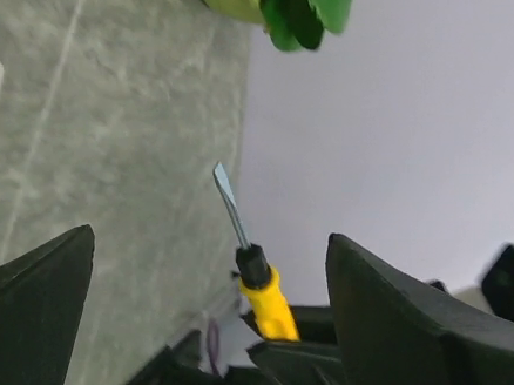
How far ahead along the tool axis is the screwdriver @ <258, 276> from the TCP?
~0.017 metres

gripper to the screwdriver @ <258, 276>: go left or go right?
right

